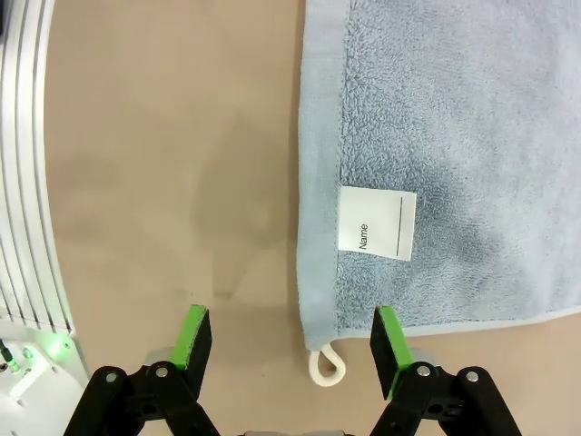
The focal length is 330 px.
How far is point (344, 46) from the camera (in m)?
0.123
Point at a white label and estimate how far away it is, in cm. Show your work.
Location: (377, 222)
Edges: (337, 220), (413, 227)
Span in the image = sqrt((413 - 337)^2 + (227 - 220)^2) = 76 px
Actual span: about 3.5 cm
Depth = focal length * actual span / span in the image = 330 * 3.5 / 76 = 15.2 cm
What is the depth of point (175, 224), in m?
0.147
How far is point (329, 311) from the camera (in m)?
0.160
